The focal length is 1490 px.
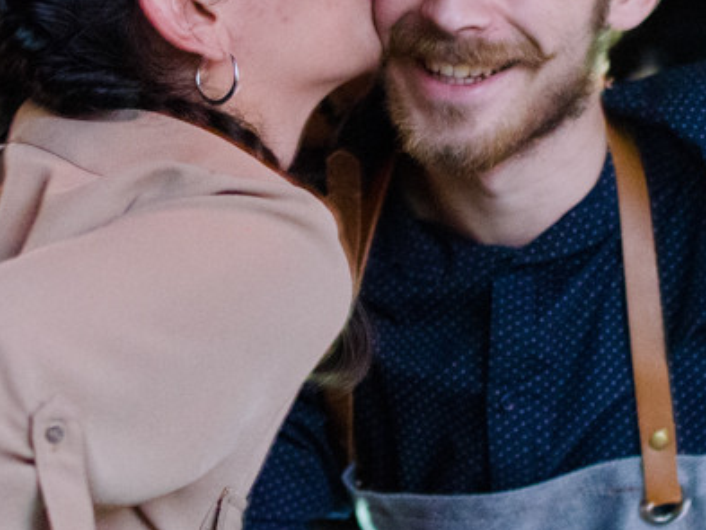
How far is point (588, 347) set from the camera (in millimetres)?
1526

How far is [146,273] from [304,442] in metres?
0.75

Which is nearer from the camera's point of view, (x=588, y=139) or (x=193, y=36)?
(x=193, y=36)

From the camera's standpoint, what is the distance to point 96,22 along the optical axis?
1153 mm

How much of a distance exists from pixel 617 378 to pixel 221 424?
684 millimetres

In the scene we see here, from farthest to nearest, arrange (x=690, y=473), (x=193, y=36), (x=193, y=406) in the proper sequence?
(x=690, y=473)
(x=193, y=36)
(x=193, y=406)

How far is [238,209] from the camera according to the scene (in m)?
0.94

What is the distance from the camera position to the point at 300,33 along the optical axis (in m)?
1.26

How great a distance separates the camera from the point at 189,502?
1029 millimetres

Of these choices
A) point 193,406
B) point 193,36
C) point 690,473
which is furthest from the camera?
point 690,473

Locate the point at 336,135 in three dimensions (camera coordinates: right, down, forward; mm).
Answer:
(-18, -147, 1695)

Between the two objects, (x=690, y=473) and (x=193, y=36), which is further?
(x=690, y=473)

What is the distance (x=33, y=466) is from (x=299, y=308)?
20 centimetres

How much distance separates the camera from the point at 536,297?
1549mm

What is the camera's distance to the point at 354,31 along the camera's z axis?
1.31 meters

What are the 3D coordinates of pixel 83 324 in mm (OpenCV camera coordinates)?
(-150, 33, 840)

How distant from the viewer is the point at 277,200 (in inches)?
38.3

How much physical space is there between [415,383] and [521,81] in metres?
0.33

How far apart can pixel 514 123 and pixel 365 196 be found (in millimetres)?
221

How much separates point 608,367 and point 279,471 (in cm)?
36

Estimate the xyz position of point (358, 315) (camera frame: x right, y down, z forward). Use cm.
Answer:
(1, 5, 155)

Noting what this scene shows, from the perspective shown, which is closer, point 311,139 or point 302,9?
point 302,9

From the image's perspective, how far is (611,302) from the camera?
5.06 ft
